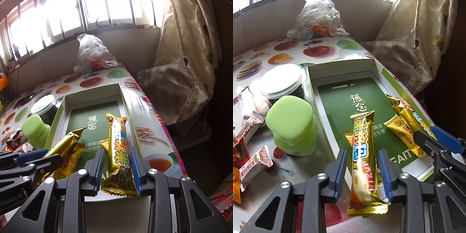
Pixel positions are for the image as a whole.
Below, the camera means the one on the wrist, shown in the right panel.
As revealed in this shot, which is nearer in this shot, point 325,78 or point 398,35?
point 325,78

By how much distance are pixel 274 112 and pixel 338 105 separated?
11.2 centimetres

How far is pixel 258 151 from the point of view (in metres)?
0.130

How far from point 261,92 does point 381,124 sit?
186mm

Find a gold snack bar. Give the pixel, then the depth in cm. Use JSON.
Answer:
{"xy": [362, 147], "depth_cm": 11.2}

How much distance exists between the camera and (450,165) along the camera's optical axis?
2.88 inches

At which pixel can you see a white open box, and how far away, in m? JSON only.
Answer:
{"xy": [342, 71], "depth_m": 0.247}

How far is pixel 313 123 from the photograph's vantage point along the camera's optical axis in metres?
0.137

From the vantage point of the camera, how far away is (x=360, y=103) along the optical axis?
0.703 feet

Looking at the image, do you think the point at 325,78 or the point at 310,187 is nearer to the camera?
the point at 310,187

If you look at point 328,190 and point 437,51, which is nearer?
point 328,190

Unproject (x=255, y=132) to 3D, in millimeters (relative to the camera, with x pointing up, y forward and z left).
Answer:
(-25, 161, 156)

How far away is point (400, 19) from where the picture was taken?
0.473 metres

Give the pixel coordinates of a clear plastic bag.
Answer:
(316, 18)

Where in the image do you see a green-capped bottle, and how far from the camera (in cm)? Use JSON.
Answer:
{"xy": [289, 123], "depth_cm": 11.0}

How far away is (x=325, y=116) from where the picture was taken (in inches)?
7.51

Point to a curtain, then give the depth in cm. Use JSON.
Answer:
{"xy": [418, 36], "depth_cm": 40.8}

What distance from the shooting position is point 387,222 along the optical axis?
0.342ft

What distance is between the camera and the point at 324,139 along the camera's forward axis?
0.562ft

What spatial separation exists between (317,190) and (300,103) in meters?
0.090

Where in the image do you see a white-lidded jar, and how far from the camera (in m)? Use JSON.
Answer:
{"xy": [282, 82], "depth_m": 0.147}

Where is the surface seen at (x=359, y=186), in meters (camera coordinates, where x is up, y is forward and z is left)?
(-0.059, 0.093, -0.008)

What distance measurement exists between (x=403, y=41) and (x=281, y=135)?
0.675 meters
